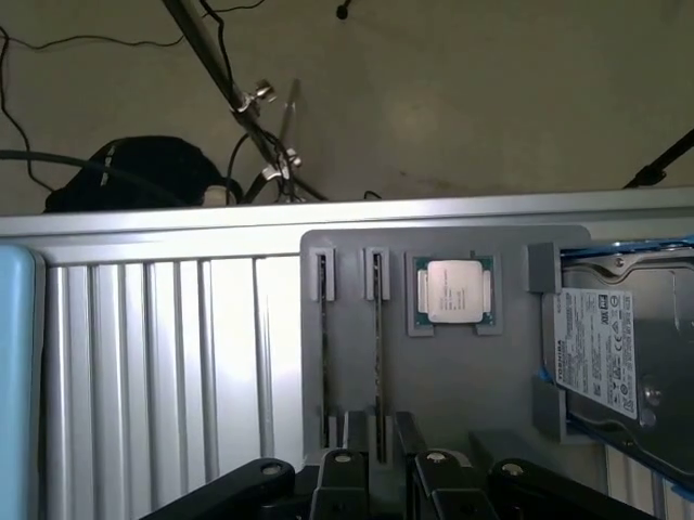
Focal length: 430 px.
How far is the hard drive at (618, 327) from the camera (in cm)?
22.5
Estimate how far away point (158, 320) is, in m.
0.304
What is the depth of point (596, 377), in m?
0.232
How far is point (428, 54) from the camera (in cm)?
119.1
